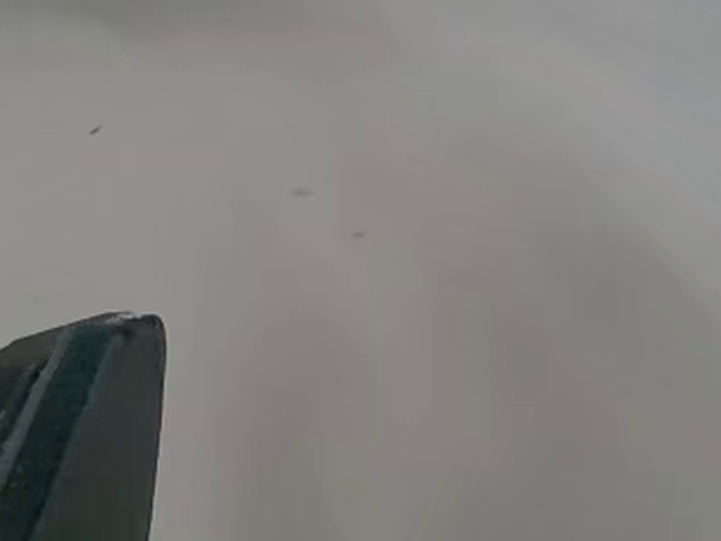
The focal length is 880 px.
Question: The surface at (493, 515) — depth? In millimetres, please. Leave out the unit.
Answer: 139

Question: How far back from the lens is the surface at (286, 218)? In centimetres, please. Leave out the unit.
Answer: 18.7

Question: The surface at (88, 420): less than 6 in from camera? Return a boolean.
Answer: true

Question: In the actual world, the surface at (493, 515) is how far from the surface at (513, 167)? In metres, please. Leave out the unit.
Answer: 0.092

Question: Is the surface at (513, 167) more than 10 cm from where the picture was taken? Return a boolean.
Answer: true

